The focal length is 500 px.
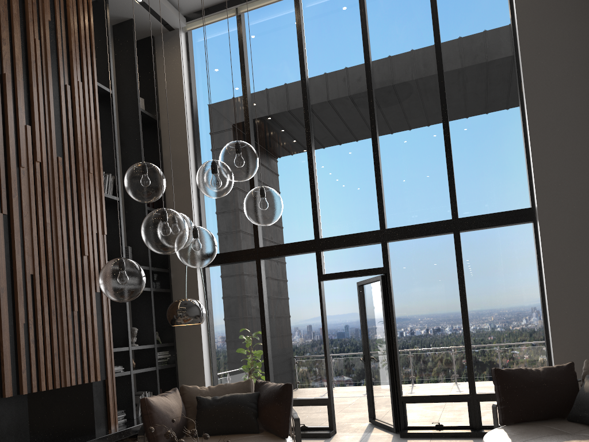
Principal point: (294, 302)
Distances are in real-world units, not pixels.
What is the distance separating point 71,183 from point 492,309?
191 inches

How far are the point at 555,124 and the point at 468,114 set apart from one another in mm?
983

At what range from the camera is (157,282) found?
6944 millimetres

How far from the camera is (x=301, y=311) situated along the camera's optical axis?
669cm

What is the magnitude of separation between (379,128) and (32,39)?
3930 millimetres

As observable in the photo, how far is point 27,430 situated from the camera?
5022mm

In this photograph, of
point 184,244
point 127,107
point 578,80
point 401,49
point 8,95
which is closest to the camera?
point 184,244

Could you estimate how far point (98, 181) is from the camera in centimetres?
563

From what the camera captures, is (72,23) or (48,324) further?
(72,23)

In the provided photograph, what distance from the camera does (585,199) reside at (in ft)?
17.4

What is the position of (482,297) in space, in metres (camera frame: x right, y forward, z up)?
(2.20, 5.90, 0.06)

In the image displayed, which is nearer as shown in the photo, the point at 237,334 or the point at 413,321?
the point at 413,321

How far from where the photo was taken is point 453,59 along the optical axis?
6.06 metres

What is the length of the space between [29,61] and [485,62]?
4.96m

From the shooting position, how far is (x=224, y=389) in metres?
5.29

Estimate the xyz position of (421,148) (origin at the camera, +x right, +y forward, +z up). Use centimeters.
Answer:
(156, 618, 190)

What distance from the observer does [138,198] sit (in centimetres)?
294

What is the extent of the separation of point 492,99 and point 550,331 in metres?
2.77

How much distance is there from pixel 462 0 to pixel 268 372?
5.17 m

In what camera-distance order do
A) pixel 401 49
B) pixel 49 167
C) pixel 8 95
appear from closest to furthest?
pixel 8 95 → pixel 49 167 → pixel 401 49

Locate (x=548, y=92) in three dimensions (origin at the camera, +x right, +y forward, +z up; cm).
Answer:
(275, 545, 228)

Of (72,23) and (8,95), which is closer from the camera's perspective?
(8,95)

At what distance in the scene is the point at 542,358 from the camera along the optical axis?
5662 millimetres
